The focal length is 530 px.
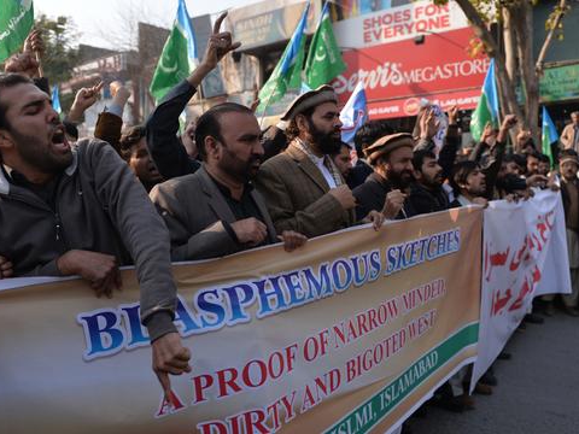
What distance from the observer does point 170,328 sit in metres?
1.37

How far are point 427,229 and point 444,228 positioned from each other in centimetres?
26

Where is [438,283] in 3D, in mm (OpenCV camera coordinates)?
(934, 419, 3271)

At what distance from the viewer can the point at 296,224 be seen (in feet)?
8.16

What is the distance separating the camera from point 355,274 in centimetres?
249

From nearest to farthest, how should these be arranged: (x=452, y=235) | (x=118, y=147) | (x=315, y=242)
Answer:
(x=315, y=242), (x=118, y=147), (x=452, y=235)

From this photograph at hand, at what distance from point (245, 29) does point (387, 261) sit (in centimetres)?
1822

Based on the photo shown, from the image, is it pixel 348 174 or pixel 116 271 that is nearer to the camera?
pixel 116 271

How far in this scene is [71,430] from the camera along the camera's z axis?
5.09ft

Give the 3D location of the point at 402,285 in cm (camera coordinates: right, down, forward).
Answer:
(62, 37, 286)

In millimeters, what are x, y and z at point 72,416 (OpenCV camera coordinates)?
(-622, 575, 1553)

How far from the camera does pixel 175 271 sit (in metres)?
1.83

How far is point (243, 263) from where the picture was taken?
6.62 ft

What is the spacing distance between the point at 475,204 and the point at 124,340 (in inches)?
119

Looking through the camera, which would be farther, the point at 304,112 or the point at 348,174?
the point at 348,174

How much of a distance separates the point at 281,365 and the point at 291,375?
7cm

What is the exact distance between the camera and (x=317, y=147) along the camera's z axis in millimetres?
2998

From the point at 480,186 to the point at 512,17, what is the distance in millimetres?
6633

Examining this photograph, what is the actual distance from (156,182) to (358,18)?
50.3 feet

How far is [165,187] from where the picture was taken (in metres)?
2.17

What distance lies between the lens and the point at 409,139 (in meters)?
3.29

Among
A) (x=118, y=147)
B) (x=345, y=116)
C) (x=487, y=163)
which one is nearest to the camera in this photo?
(x=118, y=147)

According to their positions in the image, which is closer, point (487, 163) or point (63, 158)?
point (63, 158)
